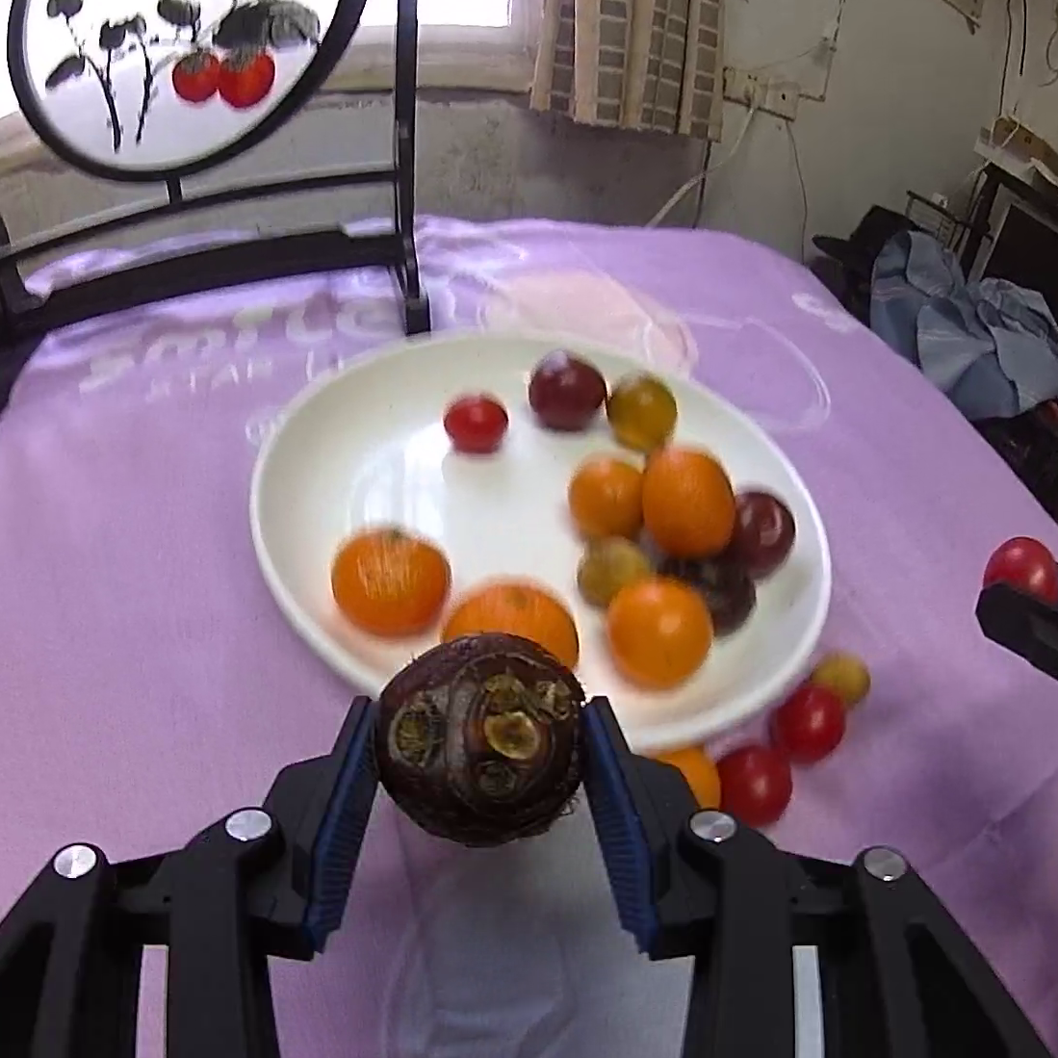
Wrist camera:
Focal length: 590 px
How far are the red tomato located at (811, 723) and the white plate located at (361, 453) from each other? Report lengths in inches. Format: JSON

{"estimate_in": 9.1}

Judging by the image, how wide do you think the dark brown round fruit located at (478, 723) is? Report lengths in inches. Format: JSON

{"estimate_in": 1.5}

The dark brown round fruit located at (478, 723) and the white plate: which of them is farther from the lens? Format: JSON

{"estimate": "white plate"}

